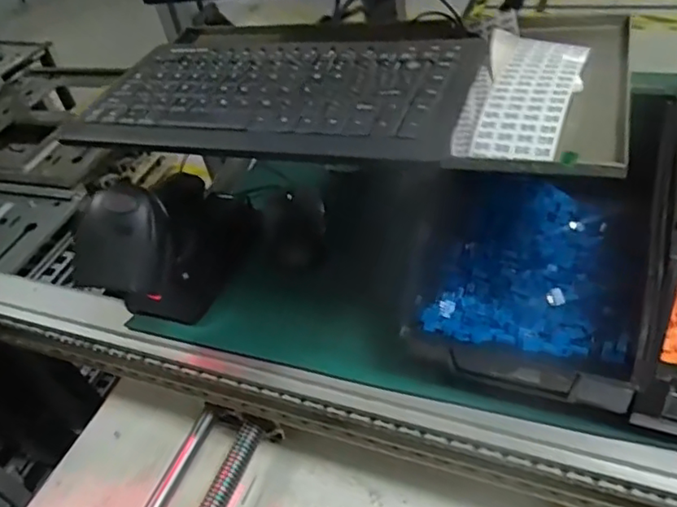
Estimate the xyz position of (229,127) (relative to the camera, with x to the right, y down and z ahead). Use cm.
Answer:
(-7.4, -8.5, 40.2)

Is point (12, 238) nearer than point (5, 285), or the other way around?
point (5, 285)

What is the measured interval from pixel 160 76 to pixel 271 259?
0.595 feet

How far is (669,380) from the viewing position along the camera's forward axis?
35.4 centimetres

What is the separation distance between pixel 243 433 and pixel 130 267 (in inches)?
7.06

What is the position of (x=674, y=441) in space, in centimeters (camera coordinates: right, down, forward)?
(20.4, 11.4, 35.9)

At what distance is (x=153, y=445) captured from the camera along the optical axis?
1.873 feet

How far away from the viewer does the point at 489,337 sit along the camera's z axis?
40.5cm

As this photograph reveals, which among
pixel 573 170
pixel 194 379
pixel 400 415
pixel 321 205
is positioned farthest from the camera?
pixel 321 205

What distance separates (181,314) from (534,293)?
321mm

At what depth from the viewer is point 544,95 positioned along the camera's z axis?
1.209 feet

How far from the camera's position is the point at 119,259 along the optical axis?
442 mm

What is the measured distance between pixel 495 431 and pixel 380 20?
1.140 feet

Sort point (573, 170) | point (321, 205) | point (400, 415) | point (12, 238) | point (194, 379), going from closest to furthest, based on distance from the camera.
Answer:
point (573, 170) → point (400, 415) → point (194, 379) → point (321, 205) → point (12, 238)

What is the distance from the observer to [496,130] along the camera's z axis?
0.364m

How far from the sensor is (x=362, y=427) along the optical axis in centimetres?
43.8

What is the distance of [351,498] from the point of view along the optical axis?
50.2 cm

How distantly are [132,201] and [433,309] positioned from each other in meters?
0.237

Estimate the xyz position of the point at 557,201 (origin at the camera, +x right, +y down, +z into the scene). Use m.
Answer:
(0.191, -0.046, 0.516)

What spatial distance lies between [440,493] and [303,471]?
0.396 ft

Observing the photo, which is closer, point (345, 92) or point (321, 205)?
point (345, 92)

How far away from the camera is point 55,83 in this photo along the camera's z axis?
1088mm
